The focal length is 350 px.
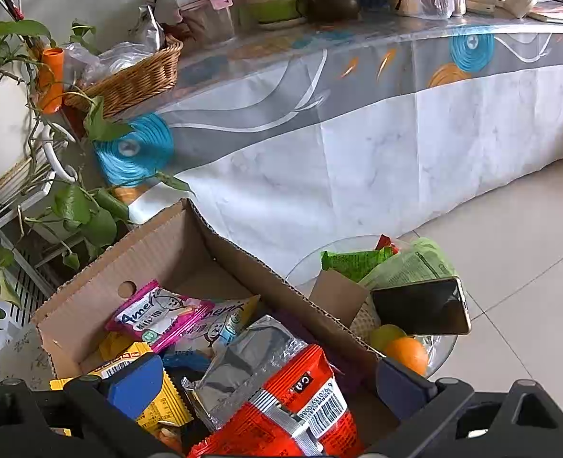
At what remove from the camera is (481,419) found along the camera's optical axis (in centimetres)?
7.1

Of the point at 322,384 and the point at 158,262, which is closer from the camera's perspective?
the point at 322,384

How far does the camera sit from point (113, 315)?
305mm

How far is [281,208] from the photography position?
1.867 ft

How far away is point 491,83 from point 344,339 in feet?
1.99

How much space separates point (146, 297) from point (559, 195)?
93.2 cm

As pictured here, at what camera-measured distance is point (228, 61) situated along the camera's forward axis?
1.653ft

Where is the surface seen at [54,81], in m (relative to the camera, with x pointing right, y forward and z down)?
(-0.310, 0.393, -0.218)

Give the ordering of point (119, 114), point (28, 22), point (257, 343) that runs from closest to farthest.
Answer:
point (257, 343), point (28, 22), point (119, 114)

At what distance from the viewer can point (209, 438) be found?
0.498ft

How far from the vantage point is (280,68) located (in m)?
0.44

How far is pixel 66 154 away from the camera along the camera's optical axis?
0.38m

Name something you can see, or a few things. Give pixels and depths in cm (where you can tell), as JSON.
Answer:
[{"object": "red packet", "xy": [298, 414], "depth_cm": 16.1}, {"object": "glass bowl", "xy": [437, 347]}, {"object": "long covered table", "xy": [375, 108], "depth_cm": 51.7}]

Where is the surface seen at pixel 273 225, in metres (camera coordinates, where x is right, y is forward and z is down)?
(-0.012, 0.581, -0.006)

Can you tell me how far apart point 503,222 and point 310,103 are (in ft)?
1.68

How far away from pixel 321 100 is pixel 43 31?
383mm

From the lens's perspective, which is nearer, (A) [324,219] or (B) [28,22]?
(B) [28,22]

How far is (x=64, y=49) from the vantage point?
1.249 ft
